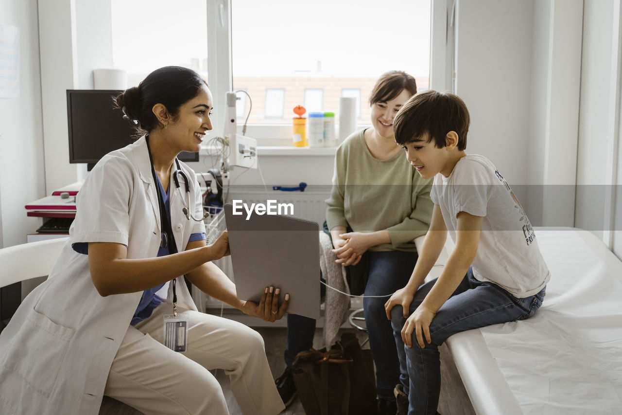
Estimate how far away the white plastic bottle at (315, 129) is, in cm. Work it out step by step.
Endpoints: (315, 111), (315, 147)
True span: about 17.7 cm
Span in the image = 147 - 111 = 36 px
Focal length: about 510 px
Depth = focal length * true span / span in the image = 510 * 17.7 / 36 = 250.8 cm
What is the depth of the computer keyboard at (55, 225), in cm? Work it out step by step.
Endpoints: (37, 229), (69, 230)
True span: about 12.5 cm
Span in the image = sqrt((69 - 37)^2 + (230 - 229)^2) = 32 px
Depth = focal length * true span / span in the image = 510 * 12.5 / 32 = 199.2 cm
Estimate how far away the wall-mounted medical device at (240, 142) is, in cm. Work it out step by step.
Endpoints: (235, 92), (243, 167)
True span: about 32.4 cm
Span in the image = sqrt((243 - 235)^2 + (167 - 92)^2) = 75 px
Depth = focal length * true span / span in the image = 510 * 32.4 / 75 = 220.3 cm
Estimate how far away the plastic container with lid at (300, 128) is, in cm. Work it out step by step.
Endpoints: (298, 105), (300, 146)
True span: about 21.2 cm
Span in the image = sqrt((300 - 298)^2 + (146 - 105)^2) = 41 px
Depth = focal length * true span / span in the image = 510 * 21.2 / 41 = 263.7 cm
